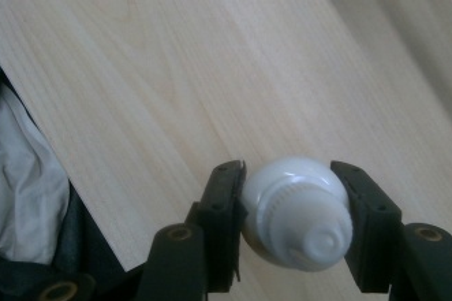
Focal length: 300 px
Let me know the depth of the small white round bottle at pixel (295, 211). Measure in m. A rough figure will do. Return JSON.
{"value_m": 0.07}
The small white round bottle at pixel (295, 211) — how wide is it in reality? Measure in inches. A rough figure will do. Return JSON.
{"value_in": 1}
